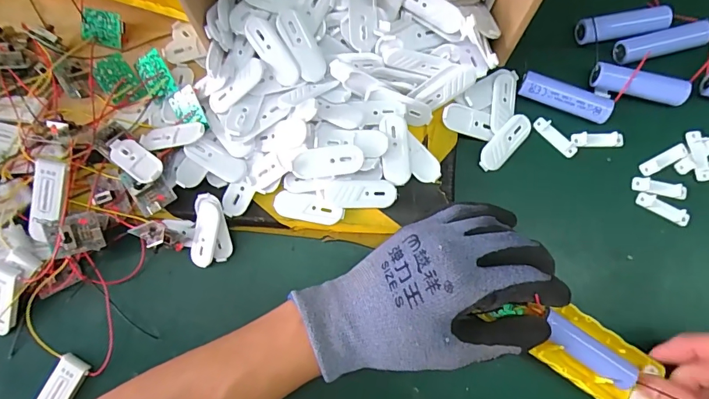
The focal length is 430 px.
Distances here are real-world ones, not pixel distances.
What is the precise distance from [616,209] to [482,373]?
0.154m

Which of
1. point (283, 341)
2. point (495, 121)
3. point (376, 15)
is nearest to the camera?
point (283, 341)

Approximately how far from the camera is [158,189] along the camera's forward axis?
29.4 cm

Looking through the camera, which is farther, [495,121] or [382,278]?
[495,121]

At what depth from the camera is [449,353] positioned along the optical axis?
0.247 metres

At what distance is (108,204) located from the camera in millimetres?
299

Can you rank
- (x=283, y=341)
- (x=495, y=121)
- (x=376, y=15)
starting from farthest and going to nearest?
(x=495, y=121) → (x=376, y=15) → (x=283, y=341)

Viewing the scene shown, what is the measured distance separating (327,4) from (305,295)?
0.191 meters

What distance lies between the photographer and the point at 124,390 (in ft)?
0.871

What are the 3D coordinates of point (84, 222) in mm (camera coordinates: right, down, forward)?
(-181, 15, 286)

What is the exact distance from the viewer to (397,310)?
0.797 feet

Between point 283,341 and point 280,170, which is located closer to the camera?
point 283,341

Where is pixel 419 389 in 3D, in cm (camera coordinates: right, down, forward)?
(4.5, 13.1, 29.4)

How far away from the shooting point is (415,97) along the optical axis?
0.990ft

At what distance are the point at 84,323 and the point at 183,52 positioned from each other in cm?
21.1

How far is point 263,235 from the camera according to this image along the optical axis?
0.314m

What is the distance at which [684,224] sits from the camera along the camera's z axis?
306mm

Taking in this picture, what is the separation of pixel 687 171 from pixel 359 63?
0.251 metres

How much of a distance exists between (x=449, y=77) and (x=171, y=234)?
0.221 metres

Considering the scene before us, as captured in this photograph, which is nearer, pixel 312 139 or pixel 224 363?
pixel 224 363

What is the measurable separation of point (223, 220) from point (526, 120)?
9.20 inches

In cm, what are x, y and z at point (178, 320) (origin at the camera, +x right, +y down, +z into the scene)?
(-12.8, 8.8, 31.0)

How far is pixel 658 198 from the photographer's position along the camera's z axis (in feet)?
1.011
